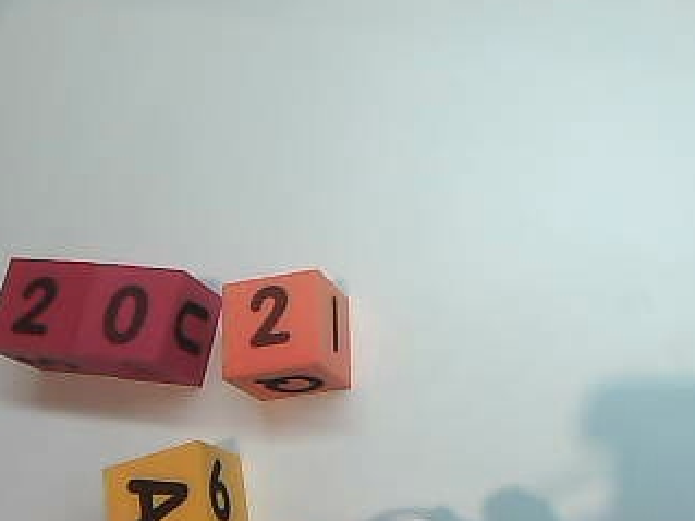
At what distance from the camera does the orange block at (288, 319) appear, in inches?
About 19.5 in.

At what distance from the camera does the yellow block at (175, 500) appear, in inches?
About 18.5 in.

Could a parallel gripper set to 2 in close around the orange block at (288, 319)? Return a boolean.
False

